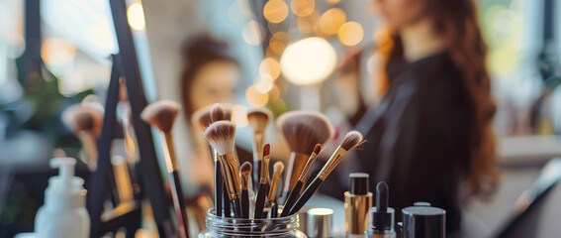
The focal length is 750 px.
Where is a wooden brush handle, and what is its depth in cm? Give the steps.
Location: (218, 188)
Edges: (218, 161), (219, 215)
Size in the image = sqrt((219 - 218)^2 + (215 - 161)^2) = 54 px
Actual size ≈ 4.3 cm
Distance = focal length * actual size / size in the image = 750 * 4.3 / 54 = 59.7 cm
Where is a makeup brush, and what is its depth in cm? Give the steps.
Location: (219, 178)
Edges: (216, 103), (226, 216)
Size in the image = sqrt((226 - 216)^2 + (216 - 103)^2) = 113 px
Actual size ≈ 9.1 cm
Distance = focal length * actual size / size in the image = 750 * 9.1 / 113 = 60.4 cm
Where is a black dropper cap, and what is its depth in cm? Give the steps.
Location: (381, 211)
Edges: (379, 233), (382, 181)
Size in the image = sqrt((382 - 379)^2 + (233 - 181)^2) = 52 px
Actual size ≈ 4.2 cm
Distance = focal length * actual size / size in the image = 750 * 4.2 / 52 = 60.6 cm
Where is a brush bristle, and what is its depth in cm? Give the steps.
Location: (305, 130)
Edges: (277, 125), (332, 133)
Size in the image = sqrt((332 - 277)^2 + (133 - 125)^2) = 56 px
Actual size ≈ 4.7 cm
Distance = focal length * actual size / size in the image = 750 * 4.7 / 56 = 62.9 cm
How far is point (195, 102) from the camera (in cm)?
84.3
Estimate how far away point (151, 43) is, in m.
0.748
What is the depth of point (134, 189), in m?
0.863
